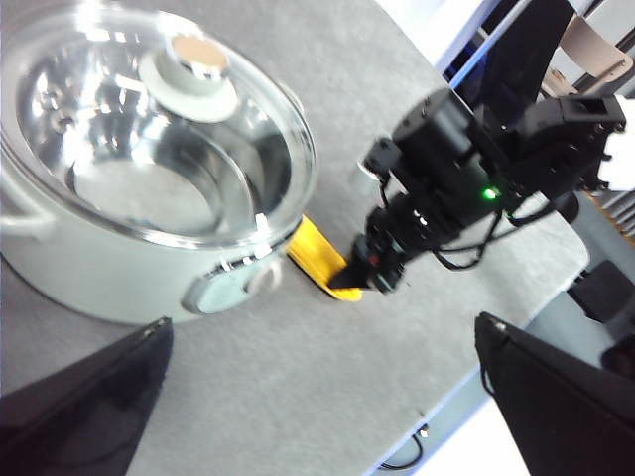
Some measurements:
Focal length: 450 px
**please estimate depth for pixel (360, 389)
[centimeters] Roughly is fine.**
45 centimeters

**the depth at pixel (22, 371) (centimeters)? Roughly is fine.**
32 centimeters

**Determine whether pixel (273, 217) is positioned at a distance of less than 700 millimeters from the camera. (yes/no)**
yes

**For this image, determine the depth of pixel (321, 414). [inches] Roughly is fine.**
16 inches

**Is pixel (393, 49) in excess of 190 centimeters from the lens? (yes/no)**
no

